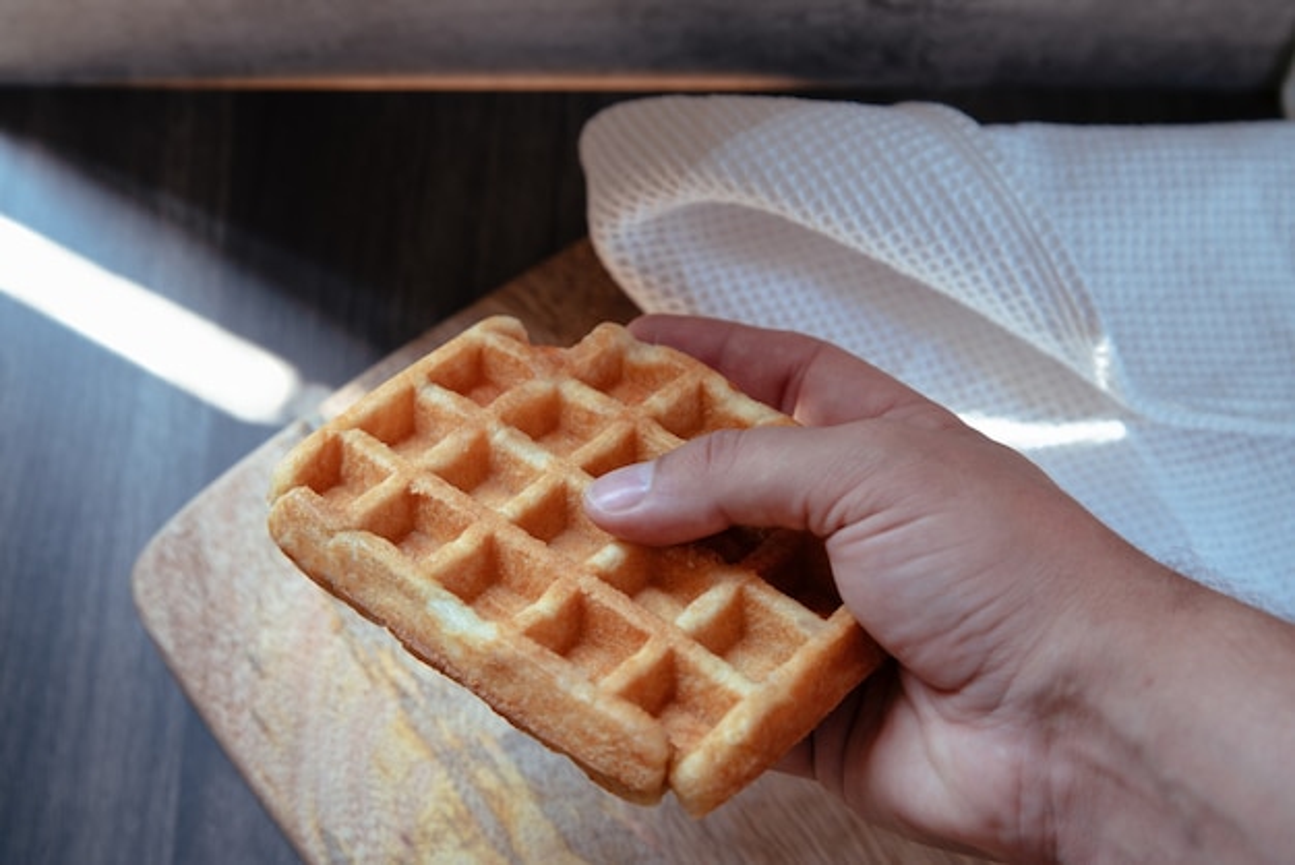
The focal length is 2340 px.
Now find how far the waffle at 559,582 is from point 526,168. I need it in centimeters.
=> 21.3 cm
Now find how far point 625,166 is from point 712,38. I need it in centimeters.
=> 7.9 cm
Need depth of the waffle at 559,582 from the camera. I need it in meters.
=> 0.471 m
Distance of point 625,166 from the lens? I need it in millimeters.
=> 597 mm
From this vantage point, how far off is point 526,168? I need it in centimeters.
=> 65.6 cm
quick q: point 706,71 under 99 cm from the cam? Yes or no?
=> yes
